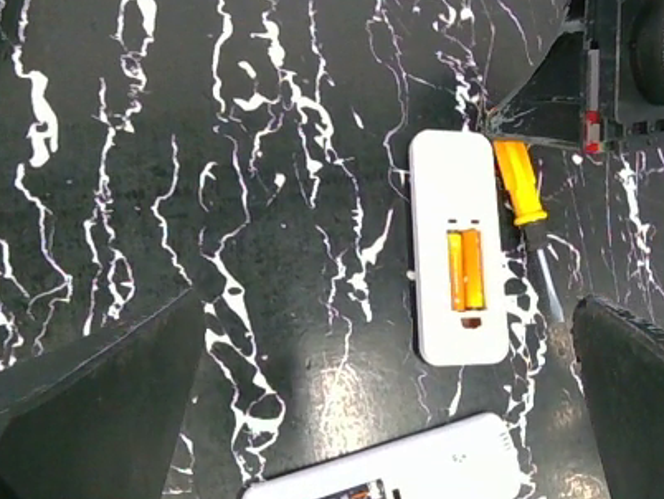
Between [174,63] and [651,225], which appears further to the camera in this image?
[651,225]

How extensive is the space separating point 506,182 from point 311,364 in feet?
0.507

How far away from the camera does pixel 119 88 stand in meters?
0.355

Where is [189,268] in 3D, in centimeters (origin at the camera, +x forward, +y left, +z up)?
(34.2, 7.3, -0.9)

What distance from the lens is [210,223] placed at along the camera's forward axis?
0.348 meters

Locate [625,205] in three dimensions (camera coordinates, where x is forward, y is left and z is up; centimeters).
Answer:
(39.5, -18.7, 2.8)

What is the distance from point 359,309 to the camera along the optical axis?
13.88 inches

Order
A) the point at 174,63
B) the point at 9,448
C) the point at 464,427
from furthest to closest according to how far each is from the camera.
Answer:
1. the point at 174,63
2. the point at 464,427
3. the point at 9,448

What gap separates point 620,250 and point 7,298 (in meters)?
0.342

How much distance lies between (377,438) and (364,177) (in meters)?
0.143

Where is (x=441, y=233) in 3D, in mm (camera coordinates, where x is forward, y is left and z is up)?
(350, -61, 9)

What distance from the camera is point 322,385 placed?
0.341m

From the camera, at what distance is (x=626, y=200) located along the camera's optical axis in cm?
39.6

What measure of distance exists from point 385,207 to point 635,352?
264mm

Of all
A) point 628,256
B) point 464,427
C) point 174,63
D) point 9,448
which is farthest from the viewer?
point 628,256

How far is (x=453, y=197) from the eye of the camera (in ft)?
1.167

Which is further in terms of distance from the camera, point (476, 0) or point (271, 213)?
point (476, 0)

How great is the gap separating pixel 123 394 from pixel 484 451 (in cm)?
26.2

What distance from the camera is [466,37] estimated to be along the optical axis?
0.400 m

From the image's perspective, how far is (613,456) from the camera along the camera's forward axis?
11.9 cm

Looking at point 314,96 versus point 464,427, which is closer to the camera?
point 464,427

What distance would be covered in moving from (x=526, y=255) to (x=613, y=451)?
0.267 m

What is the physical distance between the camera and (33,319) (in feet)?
1.064
